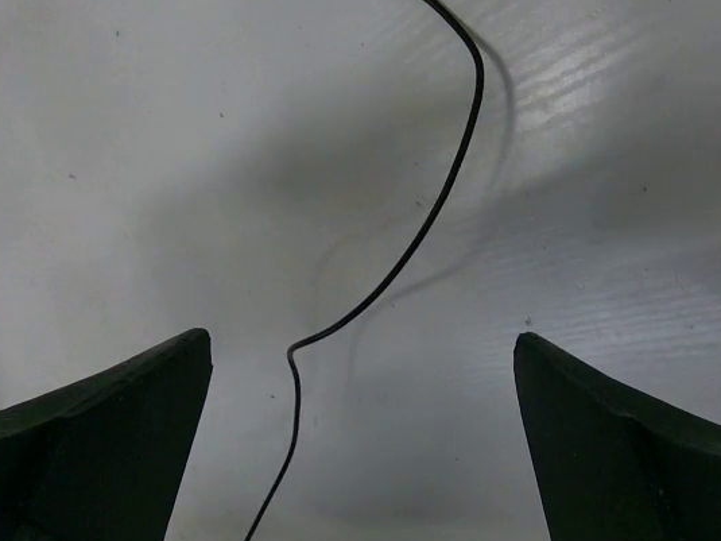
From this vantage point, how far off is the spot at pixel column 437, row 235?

The spot at pixel column 437, row 235 is at a depth of 0.208 m.

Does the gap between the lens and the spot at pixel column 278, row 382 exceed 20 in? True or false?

False.

